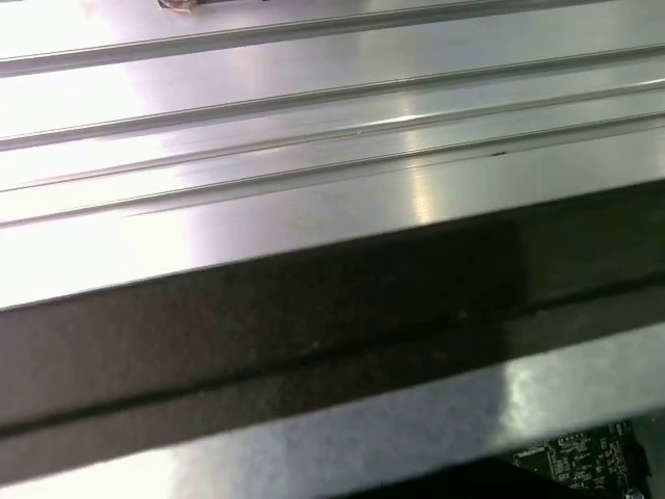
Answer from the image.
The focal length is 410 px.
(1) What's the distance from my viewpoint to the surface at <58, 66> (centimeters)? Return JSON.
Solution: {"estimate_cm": 20.0}
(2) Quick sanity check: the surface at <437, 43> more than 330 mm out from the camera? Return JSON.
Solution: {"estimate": false}
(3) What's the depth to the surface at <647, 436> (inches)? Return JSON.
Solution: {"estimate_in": 7.7}
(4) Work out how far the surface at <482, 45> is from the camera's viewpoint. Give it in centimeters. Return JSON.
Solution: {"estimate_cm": 22.2}
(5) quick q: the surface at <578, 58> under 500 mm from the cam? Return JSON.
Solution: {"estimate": true}
